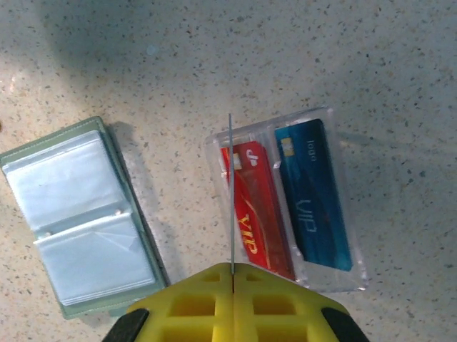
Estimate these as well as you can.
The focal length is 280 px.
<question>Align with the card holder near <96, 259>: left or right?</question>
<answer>left</answer>
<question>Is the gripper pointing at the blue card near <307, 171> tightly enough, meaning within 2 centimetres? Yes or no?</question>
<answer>no</answer>
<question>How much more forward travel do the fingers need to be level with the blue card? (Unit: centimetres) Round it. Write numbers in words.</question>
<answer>eight centimetres</answer>
